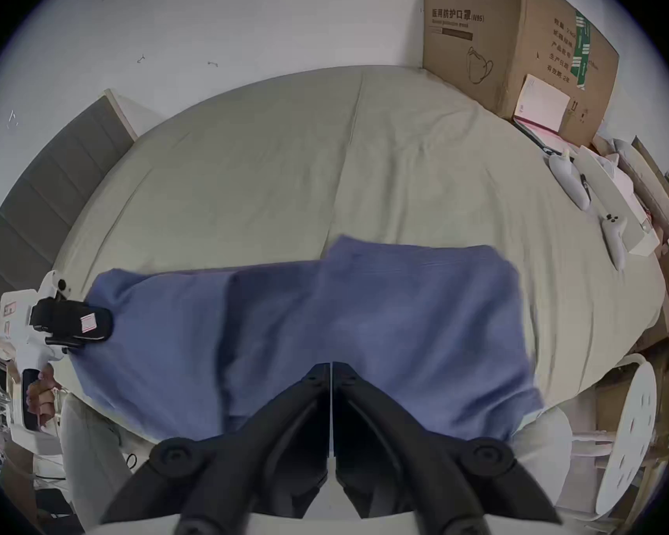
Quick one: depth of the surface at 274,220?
Its depth is about 24.4 cm.
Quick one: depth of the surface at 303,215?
Its depth is about 24.3 cm.
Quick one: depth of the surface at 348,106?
Its depth is about 40.4 cm.
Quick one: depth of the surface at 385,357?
Its depth is about 16.4 cm.
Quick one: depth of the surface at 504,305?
Its depth is about 16.4 cm.
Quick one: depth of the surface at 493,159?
Its depth is about 28.3 cm.
